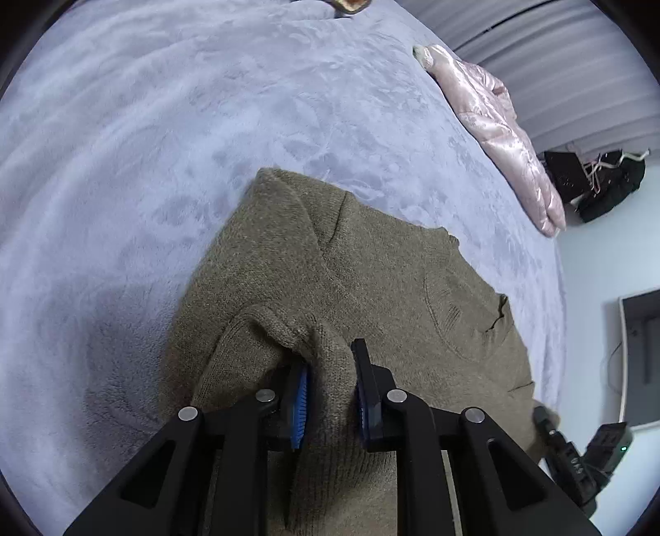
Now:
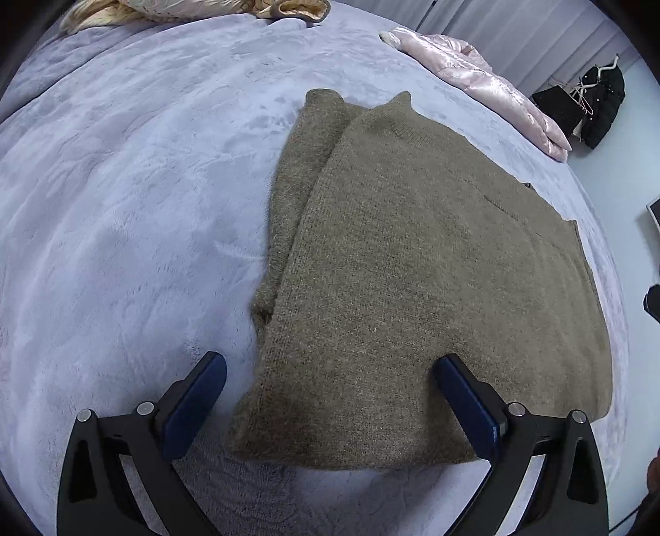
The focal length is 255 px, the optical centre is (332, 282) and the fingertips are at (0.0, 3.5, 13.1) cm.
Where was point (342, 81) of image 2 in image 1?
[331, 121]
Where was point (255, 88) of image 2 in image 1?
[198, 123]
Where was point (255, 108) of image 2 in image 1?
[180, 172]
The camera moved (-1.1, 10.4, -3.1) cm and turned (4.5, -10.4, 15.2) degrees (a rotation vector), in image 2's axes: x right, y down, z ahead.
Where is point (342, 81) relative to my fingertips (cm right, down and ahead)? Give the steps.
In image 1: (331, 121)
Lens distortion: too large to triangulate
Estimated depth: about 20.9 cm
Right of the camera: about 1.1 cm
Down from the camera: about -21.4 cm
Offset = (right, down, depth) - fingertips = (1.1, -21.4, 20.9) - (0.0, 3.5, 13.1) = (1.1, -24.9, 7.8) cm
If I closed now, would that point be between the fingertips? no
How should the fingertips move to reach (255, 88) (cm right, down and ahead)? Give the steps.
In image 1: (198, 123)
Lens distortion: too large to triangulate
Estimated depth: about 16.0 cm
Right of the camera: about -6.4 cm
Down from the camera: about -16.2 cm
Offset = (right, down, depth) - fingertips = (-6.4, -16.2, 16.0) - (0.0, 3.5, 13.1) = (-6.4, -19.7, 2.9) cm
If I closed now, would that point be between the fingertips? no
